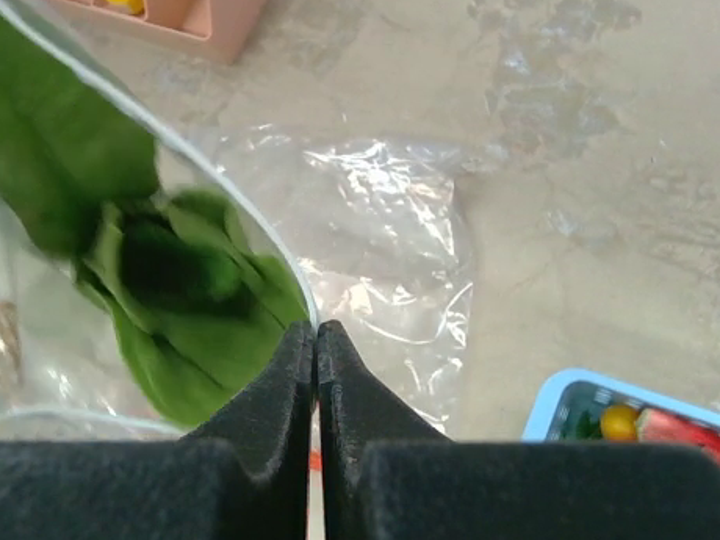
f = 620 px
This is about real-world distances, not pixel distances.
the spot at pixel [359, 320] ↔ the spot at pixel [318, 63] distance: 23.0 centimeters
the spot at pixel [359, 320] camera distance: 45.8 centimeters
Euclidean the spot at pixel [694, 332]–the spot at pixel [534, 79]: 20.9 centimeters
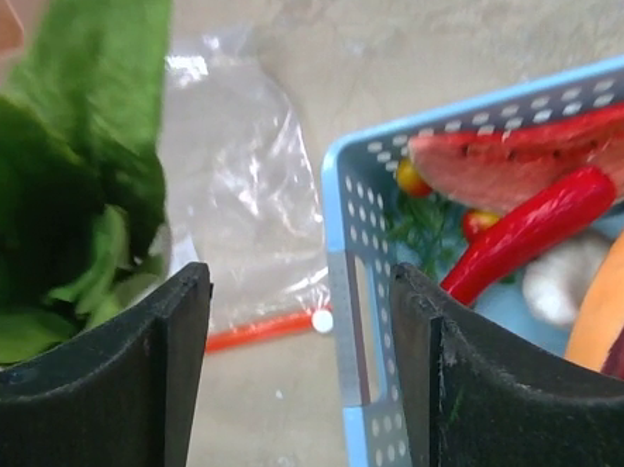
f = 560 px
the spot at pixel [124, 379] ↔ the spot at pixel [265, 64] distance: 40.5 centimeters
the spot at pixel [124, 379] camera distance: 7.9 centimeters
Euclidean the spot at pixel [271, 59]–the spot at pixel [481, 332]: 39.1 centimeters
